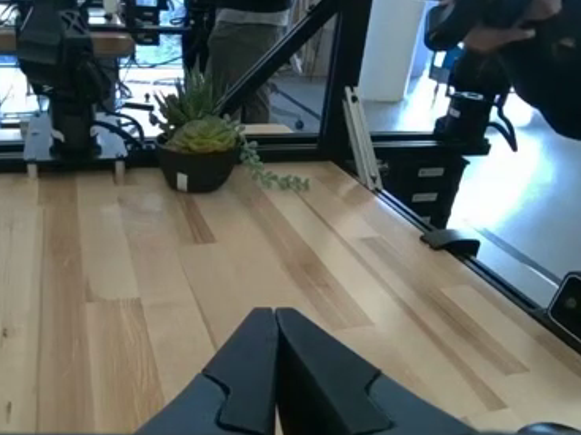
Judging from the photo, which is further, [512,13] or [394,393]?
[512,13]

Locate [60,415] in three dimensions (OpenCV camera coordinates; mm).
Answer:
(-143, 123, 298)

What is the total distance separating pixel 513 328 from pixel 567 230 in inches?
99.53

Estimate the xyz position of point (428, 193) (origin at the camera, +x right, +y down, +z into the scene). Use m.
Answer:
(0.224, -0.038, 0.884)

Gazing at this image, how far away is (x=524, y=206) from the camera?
2.925 m

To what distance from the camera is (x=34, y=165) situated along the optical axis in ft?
2.028

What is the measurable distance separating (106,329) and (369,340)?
0.675 ft

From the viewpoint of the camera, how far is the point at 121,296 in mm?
419

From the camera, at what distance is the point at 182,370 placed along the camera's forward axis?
1.145 ft

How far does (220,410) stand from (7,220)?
53.8 centimetres

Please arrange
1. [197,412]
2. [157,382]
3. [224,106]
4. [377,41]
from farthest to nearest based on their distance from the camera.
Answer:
[377,41] > [224,106] > [157,382] > [197,412]

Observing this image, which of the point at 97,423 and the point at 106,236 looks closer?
the point at 97,423

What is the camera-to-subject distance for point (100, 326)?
0.379 meters

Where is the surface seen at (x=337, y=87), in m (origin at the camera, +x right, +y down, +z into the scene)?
(0.065, -0.183, 0.752)

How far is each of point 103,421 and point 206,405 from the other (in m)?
0.279

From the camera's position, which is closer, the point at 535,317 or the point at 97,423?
the point at 97,423

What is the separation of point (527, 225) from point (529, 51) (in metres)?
2.496

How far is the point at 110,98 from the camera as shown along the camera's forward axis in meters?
0.671

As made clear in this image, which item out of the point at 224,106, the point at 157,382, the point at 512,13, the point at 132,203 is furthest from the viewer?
the point at 224,106

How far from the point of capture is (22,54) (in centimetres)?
55.3

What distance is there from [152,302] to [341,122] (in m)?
0.454

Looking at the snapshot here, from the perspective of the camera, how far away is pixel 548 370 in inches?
15.94

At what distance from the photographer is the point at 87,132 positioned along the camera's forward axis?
0.641 m
